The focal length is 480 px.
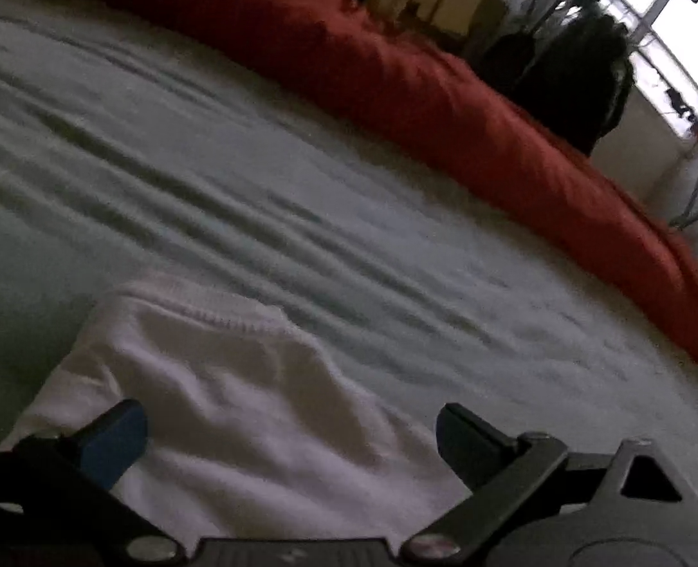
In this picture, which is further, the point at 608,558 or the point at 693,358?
the point at 693,358

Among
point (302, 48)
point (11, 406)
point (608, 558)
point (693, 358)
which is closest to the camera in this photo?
point (608, 558)

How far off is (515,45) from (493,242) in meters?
1.540

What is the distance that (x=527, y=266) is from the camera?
530 millimetres

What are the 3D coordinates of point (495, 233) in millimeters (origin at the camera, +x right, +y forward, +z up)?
(173, 547, 59)

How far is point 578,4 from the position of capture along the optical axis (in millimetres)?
1461

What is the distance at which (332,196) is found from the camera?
1.240ft

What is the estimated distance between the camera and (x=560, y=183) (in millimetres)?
638

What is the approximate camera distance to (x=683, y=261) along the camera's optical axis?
77.4cm

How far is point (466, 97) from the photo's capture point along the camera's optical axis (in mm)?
610

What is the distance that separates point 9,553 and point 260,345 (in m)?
0.131

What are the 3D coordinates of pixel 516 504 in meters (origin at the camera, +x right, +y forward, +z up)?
(0.030, 0.073, -0.037)

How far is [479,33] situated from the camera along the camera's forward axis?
1.626 meters

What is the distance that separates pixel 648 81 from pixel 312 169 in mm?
2242

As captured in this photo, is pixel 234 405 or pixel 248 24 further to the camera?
pixel 248 24

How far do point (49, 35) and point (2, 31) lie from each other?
4.7 cm

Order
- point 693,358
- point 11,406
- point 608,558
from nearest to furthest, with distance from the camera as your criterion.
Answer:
point 608,558 → point 11,406 → point 693,358

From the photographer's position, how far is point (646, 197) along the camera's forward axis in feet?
7.096

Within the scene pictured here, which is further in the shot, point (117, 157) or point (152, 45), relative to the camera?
point (152, 45)

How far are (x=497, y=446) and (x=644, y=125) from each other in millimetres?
2481

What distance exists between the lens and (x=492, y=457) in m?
0.108

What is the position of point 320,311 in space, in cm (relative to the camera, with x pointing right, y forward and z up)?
(-1.6, 26.3, -1.6)

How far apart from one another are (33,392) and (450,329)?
265mm
